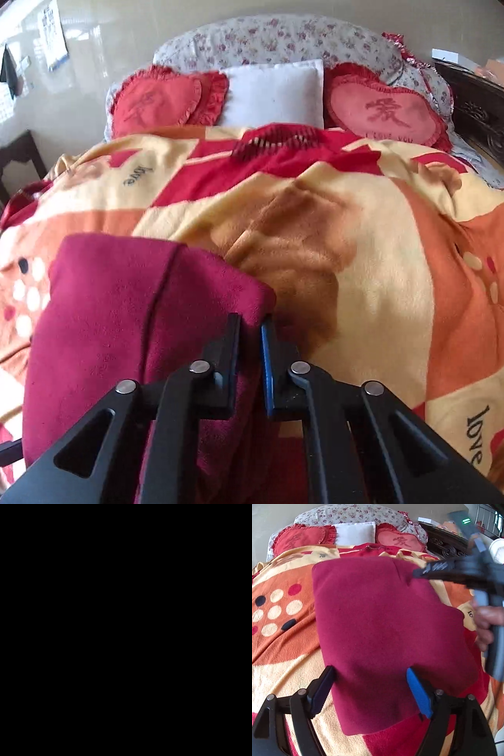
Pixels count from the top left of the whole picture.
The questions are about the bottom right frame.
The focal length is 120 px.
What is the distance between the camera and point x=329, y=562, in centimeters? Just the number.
17.4
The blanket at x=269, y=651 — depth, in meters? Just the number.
0.131
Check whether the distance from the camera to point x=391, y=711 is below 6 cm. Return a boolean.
False
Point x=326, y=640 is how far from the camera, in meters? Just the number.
0.122
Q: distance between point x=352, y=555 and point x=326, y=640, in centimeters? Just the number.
29.1
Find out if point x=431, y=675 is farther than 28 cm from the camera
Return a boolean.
False
